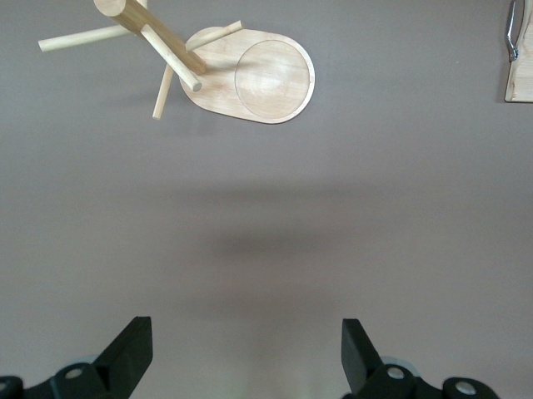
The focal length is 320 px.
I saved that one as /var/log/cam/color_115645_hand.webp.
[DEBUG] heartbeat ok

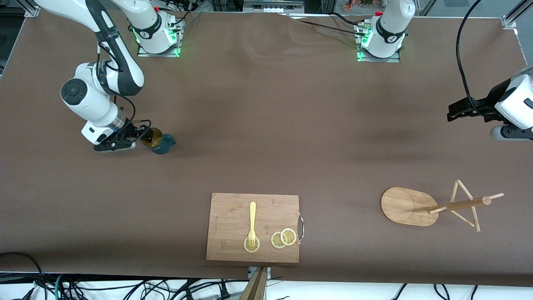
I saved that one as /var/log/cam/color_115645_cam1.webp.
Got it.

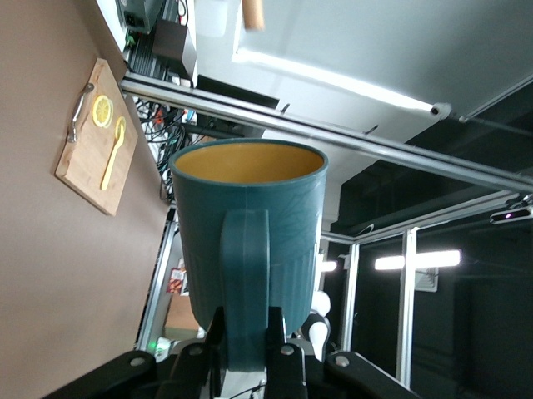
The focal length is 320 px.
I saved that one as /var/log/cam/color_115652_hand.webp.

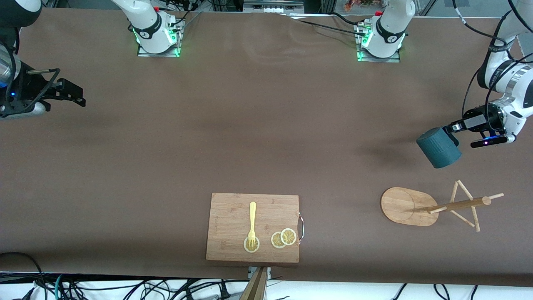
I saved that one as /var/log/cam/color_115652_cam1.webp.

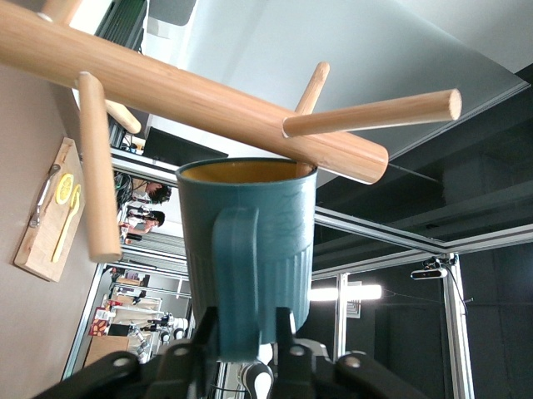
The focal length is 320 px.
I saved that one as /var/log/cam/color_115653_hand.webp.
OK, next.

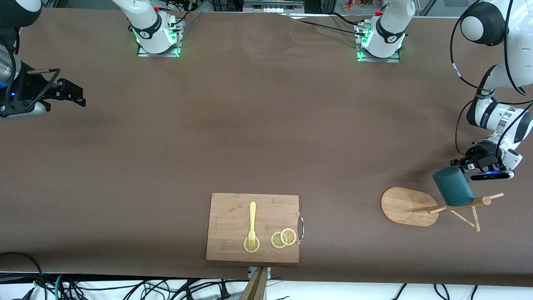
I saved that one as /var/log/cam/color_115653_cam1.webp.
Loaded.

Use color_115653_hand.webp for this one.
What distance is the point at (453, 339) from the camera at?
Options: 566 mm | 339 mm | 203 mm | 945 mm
945 mm
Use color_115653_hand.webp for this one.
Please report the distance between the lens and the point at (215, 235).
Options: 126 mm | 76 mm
126 mm
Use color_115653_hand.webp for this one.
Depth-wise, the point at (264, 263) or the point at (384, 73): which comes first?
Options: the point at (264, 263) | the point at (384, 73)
the point at (264, 263)
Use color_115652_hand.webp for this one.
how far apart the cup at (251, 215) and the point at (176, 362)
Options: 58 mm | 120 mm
58 mm
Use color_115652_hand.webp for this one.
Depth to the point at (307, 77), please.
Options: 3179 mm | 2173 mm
3179 mm
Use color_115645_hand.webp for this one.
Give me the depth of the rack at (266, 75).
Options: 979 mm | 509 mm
509 mm
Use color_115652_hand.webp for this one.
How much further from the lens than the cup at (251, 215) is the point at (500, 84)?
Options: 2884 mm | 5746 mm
2884 mm
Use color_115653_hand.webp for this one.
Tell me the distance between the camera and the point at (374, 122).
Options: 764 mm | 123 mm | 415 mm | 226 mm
123 mm
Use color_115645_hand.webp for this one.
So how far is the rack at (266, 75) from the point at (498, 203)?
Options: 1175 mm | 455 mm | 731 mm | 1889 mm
455 mm
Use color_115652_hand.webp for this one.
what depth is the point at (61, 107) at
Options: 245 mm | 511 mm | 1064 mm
511 mm
